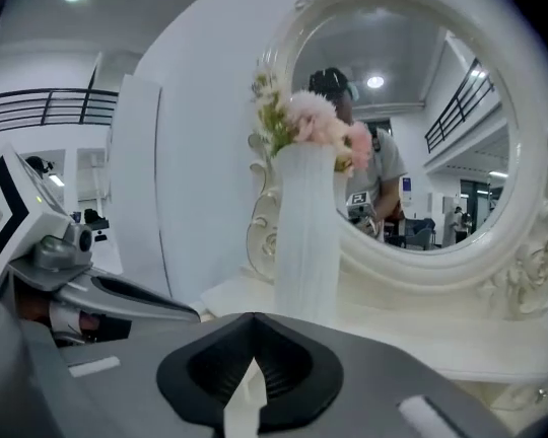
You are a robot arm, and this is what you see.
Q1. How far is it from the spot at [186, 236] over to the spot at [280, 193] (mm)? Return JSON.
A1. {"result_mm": 500}

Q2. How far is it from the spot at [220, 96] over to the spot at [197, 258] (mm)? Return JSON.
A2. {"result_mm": 594}

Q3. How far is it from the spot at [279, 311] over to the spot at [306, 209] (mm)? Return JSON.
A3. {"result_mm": 141}

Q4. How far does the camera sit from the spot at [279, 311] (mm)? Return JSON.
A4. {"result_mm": 188}

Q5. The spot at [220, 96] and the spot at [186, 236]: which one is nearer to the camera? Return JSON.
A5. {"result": "spot at [220, 96]"}

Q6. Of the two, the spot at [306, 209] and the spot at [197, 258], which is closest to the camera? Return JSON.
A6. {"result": "spot at [306, 209]"}

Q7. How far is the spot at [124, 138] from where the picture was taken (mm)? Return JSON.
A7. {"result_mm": 562}

